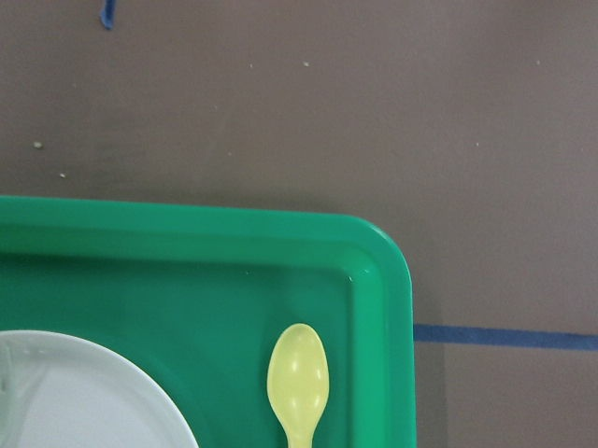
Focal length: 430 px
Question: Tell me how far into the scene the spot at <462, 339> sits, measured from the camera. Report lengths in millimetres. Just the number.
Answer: 250

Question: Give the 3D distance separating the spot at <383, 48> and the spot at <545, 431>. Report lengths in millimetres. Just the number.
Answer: 250

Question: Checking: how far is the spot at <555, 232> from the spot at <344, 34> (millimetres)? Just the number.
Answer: 184

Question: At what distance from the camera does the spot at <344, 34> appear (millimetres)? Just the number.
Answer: 281

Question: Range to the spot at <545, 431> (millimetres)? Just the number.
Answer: 245

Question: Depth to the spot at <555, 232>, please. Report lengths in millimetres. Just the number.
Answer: 270

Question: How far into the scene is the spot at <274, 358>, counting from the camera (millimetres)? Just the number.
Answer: 231

